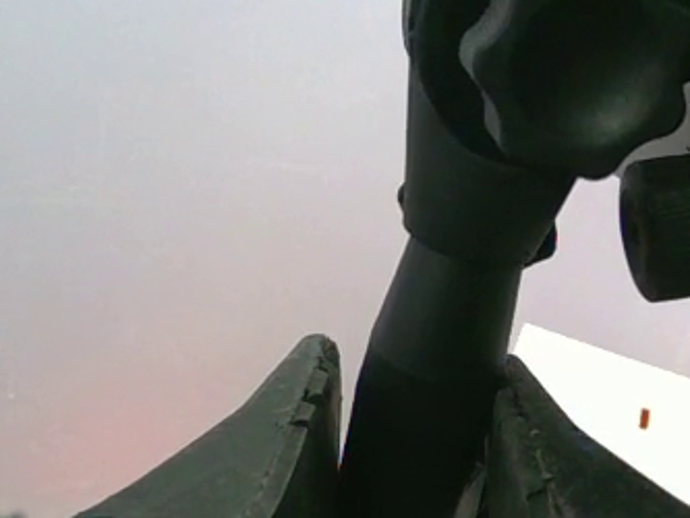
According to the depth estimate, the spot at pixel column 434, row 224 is 12 centimetres from the camera.
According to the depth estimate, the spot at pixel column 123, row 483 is 77 centimetres from the camera.
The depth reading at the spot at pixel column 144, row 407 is 75 centimetres.
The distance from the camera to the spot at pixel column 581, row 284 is 93 centimetres.
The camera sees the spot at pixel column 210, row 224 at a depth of 73 centimetres.
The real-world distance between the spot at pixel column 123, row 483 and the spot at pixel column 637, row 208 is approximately 70 centimetres.
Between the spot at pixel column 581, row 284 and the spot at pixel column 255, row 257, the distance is 36 centimetres.
